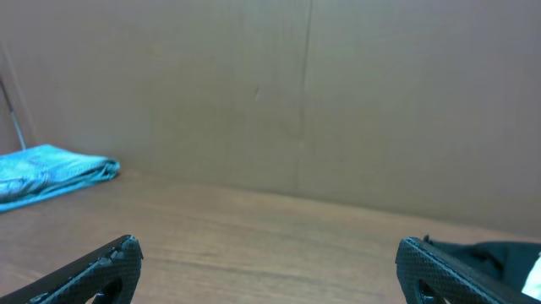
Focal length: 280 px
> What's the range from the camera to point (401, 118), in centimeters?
54.8 cm
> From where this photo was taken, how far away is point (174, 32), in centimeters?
60.4 cm
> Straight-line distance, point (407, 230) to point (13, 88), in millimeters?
1106 mm
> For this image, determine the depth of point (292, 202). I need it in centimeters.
63.5 cm
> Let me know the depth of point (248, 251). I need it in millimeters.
460 mm
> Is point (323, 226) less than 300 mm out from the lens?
no
